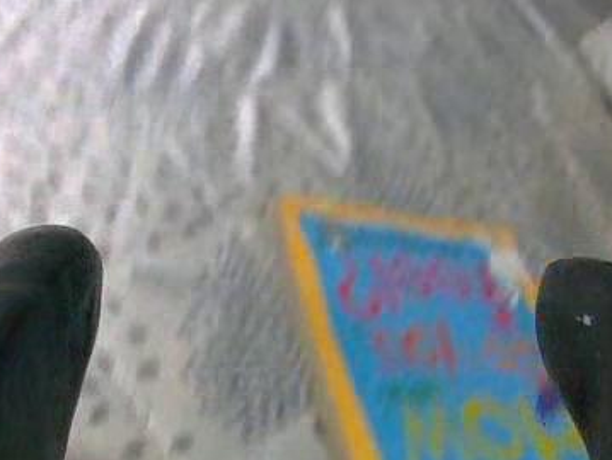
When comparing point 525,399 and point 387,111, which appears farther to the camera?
point 387,111

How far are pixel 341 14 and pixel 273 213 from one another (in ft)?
0.967

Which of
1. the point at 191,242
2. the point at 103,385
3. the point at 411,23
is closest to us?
the point at 103,385

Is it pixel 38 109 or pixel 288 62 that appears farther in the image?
pixel 288 62

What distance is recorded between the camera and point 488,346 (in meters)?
0.358

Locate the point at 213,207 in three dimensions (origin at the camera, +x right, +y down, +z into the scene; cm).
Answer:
(-4.8, -1.2, 36.1)

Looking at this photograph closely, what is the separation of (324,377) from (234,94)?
0.712 feet

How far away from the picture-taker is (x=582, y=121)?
66.2 centimetres

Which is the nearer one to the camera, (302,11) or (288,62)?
(288,62)

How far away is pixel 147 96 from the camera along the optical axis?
408mm

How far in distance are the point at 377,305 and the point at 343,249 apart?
0.126ft

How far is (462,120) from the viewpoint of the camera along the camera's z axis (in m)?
0.554

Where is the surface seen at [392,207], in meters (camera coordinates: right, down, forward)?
(0.054, -0.014, 0.427)

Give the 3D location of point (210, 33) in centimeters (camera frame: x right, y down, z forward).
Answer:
(-6.7, -14.0, 49.1)

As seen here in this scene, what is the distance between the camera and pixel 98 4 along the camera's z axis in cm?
45.9

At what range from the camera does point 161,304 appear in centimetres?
30.2

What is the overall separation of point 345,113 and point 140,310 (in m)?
0.245

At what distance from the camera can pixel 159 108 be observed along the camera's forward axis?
0.403 m

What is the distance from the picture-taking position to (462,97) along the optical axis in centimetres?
58.6

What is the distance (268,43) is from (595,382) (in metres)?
0.457

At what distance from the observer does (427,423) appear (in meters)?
0.303

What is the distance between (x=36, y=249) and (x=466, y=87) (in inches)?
21.92

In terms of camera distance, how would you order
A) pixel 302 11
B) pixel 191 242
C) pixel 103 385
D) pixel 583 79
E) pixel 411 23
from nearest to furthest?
pixel 103 385, pixel 191 242, pixel 302 11, pixel 411 23, pixel 583 79
